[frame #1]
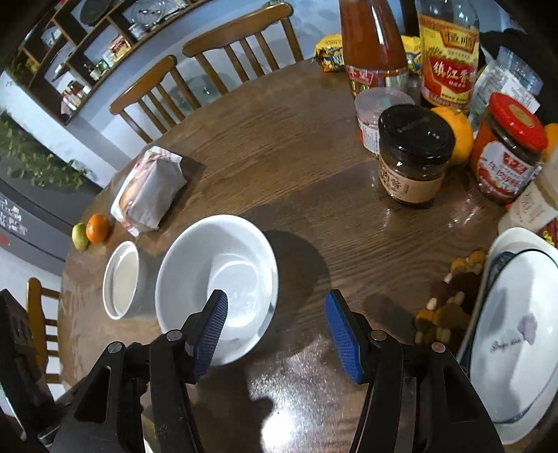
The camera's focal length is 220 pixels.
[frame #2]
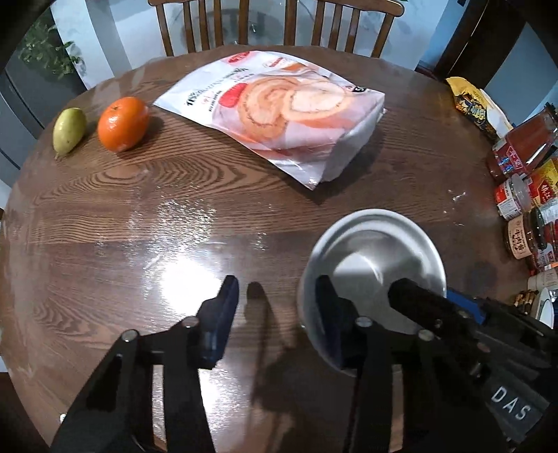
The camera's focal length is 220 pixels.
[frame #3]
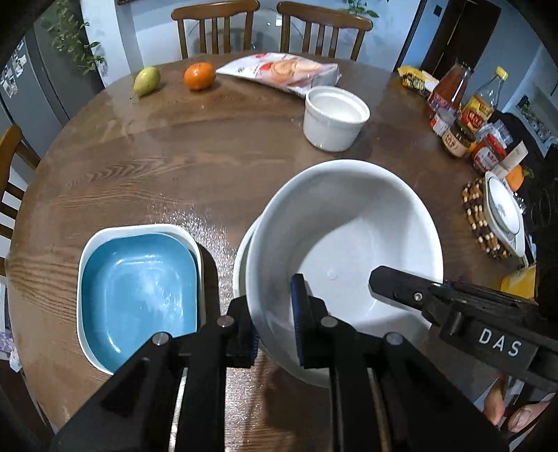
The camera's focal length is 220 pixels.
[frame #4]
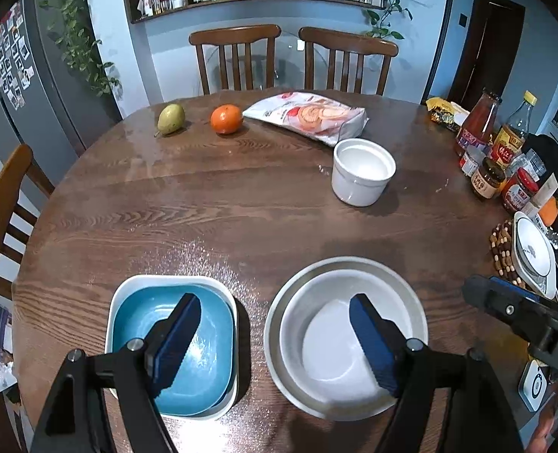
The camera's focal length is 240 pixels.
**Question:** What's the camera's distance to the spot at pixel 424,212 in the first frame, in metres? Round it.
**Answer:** Roughly 0.15 m.

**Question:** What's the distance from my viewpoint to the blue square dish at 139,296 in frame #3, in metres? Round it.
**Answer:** Looks like 0.16 m.

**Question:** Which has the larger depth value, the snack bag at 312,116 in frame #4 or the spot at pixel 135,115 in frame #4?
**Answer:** The spot at pixel 135,115 in frame #4 is the farther one.

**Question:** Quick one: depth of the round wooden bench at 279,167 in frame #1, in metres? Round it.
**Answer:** Its depth is about 0.23 m.

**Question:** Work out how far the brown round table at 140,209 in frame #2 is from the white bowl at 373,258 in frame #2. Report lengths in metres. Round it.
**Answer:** I get 0.19 m.

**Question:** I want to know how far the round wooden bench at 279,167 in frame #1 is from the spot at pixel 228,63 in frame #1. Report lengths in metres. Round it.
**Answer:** Straight line: 1.10 m.

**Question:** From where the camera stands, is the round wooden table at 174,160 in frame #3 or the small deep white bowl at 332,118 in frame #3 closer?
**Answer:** The small deep white bowl is in front.

